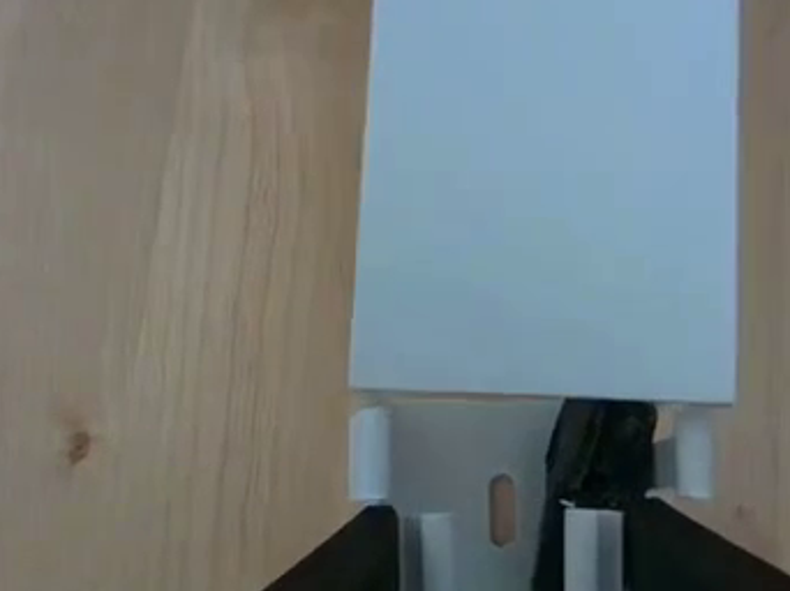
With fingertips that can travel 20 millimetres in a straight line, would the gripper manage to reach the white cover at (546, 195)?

No.

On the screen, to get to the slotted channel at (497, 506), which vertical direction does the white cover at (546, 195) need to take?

Down.

